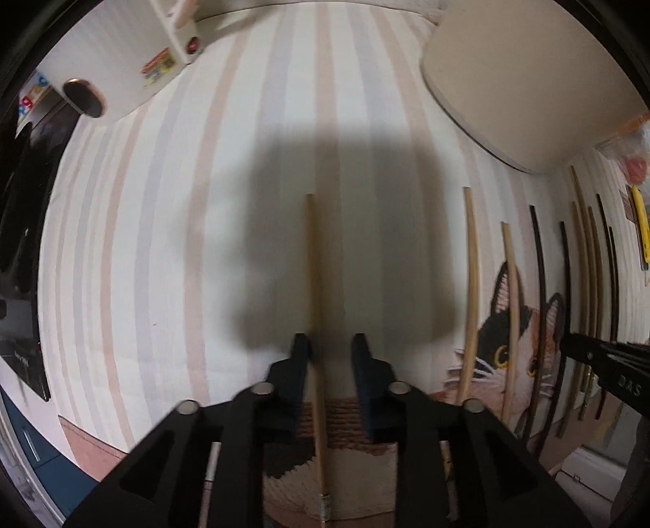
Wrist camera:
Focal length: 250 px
how far away is the light wooden chopstick at (x=314, y=293) from pixel (x=305, y=191)
Roughly is fine.
=> About 5 cm, straight-line.
Does the photo show a striped mat? Write 1 for yes and 0 for no.
=> 1
